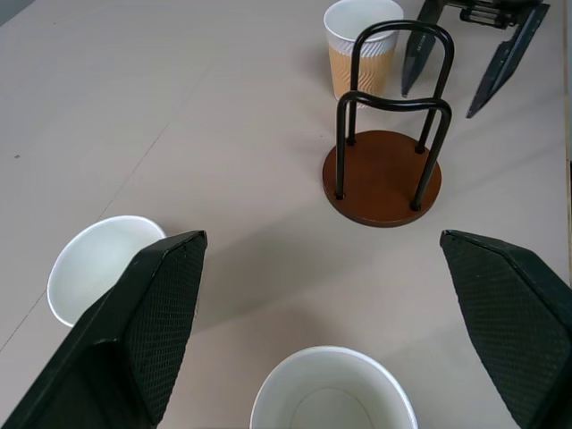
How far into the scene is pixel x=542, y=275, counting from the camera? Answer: About 6.9 centimeters
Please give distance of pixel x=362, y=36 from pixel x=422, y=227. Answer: About 15.8 centimeters
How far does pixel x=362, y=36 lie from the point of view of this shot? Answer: About 25.5 centimeters
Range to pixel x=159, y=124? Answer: About 39.3 centimeters
